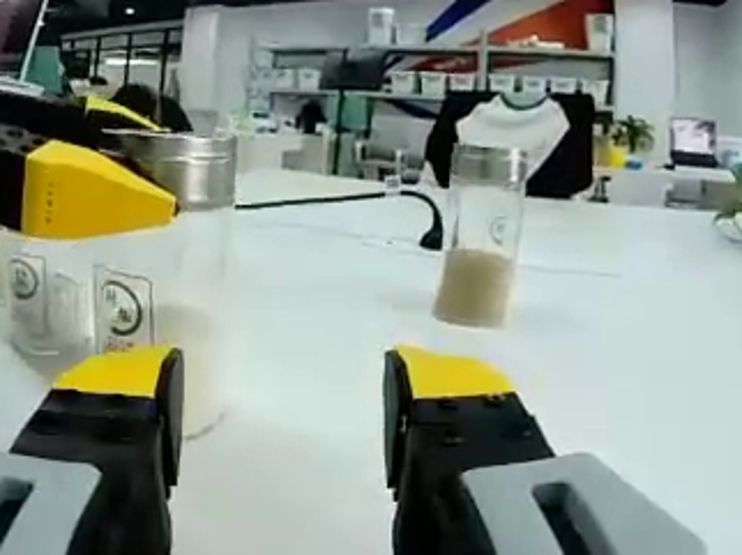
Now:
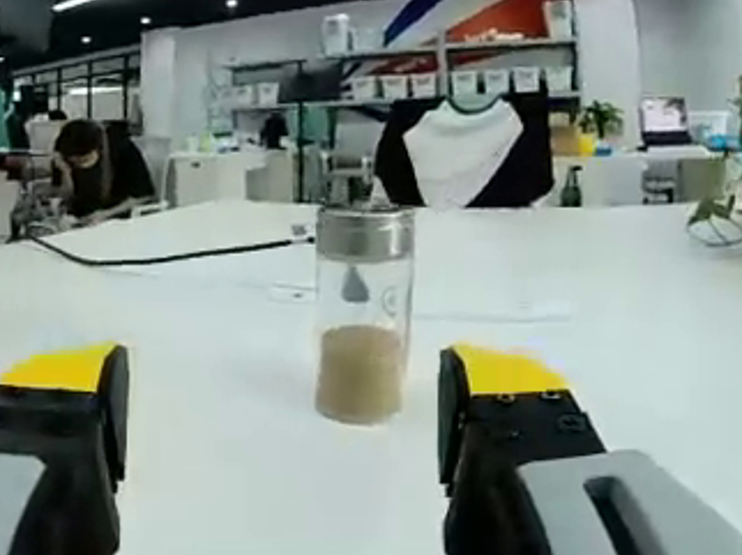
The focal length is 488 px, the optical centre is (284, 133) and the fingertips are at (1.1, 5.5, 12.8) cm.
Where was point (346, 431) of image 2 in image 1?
[461, 335]
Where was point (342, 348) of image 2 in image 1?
[461, 262]
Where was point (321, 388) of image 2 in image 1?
[441, 296]
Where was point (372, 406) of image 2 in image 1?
[485, 312]
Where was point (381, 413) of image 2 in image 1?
[491, 320]
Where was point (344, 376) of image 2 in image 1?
[464, 282]
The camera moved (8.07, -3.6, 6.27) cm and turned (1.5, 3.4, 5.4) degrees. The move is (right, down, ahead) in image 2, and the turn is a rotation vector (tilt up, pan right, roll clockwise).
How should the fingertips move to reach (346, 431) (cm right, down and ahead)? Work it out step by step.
Same point in image 1: (461, 335)
Lens distortion: too large to triangulate
Depth ≈ 23.0 cm
Right of the camera ≈ 3.4 cm
Down from the camera ≈ 16.4 cm
From the fingertips = (right, down, depth) - fingertips = (3.4, 16.4, 23.0) - (1.1, 5.5, 12.8) = (2.3, 10.9, 10.2) cm
Between the fingers? no
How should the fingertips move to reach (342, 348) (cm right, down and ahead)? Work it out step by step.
Same point in image 1: (461, 262)
Lens distortion: too large to triangulate
Depth ≈ 24.5 cm
Right of the camera ≈ 3.1 cm
Down from the camera ≈ 11.7 cm
From the fingertips = (right, down, depth) - fingertips = (3.1, 11.7, 24.5) - (1.1, 5.5, 12.8) = (2.0, 6.2, 11.7) cm
Between the fingers? no
